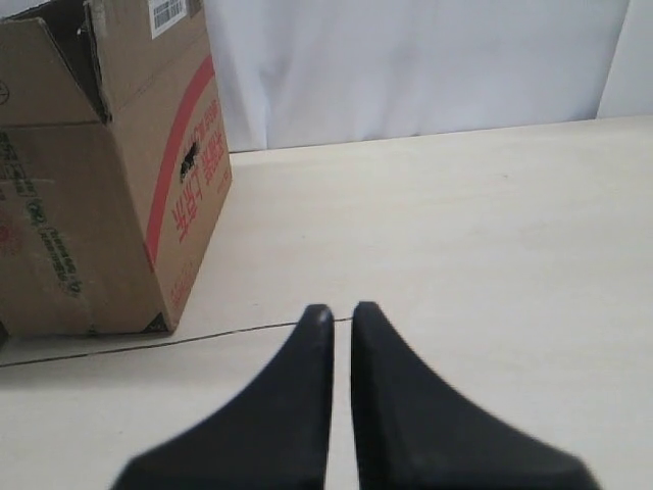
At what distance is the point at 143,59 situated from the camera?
0.350 metres

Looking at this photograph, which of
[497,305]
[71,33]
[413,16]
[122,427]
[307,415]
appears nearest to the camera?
[307,415]

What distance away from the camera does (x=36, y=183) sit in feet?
1.070

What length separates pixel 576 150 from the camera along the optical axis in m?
0.617

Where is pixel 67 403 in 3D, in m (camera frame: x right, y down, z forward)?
(-0.178, 0.124, 0.351)

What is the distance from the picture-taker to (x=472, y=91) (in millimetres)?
661

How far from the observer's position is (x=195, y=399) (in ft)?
1.131

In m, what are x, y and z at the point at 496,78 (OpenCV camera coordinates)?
(0.221, -0.189, 0.653)

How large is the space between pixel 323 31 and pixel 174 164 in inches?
11.69

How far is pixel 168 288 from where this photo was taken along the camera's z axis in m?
0.391

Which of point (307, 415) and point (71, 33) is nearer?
point (307, 415)

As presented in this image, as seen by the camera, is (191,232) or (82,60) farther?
(191,232)

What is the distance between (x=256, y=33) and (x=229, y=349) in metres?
0.397

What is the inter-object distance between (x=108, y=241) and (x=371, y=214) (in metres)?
0.268

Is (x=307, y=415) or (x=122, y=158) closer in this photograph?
(x=307, y=415)

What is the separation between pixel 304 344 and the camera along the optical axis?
0.094 m

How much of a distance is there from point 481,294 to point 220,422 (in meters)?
0.374

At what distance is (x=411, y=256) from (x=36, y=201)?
0.301 m

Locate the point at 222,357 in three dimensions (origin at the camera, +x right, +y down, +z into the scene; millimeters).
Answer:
(-76, 99, 376)

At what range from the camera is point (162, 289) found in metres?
0.379

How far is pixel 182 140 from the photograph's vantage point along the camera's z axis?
433 millimetres

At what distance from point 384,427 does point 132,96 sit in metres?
0.314

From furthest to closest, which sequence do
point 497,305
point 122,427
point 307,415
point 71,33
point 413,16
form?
point 413,16
point 497,305
point 122,427
point 71,33
point 307,415
